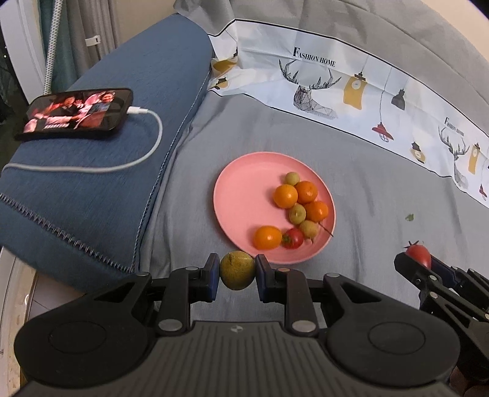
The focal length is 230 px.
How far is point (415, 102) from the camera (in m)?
0.52
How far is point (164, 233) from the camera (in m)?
0.30
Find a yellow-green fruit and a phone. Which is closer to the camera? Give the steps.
Yellow-green fruit: pixel (237, 267), depth ≈ 12.1 cm
Phone: pixel (87, 113), depth ≈ 19.9 cm
Compare the depths: 12.1 < 19.9
Answer: yellow-green fruit
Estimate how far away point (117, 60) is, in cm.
28.4
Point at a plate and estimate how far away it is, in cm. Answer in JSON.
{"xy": [245, 186], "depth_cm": 37.4}
